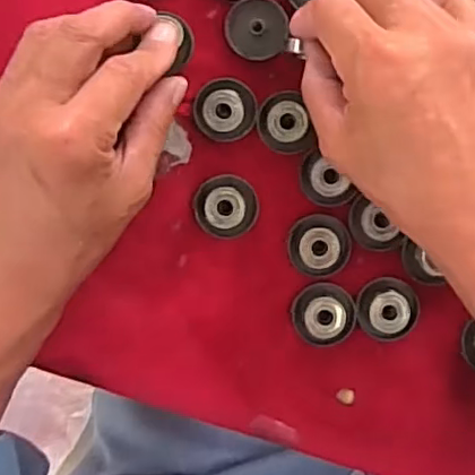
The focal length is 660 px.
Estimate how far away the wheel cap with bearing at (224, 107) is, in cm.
34.7
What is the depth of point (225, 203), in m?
0.342
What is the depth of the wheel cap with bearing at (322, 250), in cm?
34.9
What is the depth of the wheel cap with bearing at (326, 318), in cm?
34.9
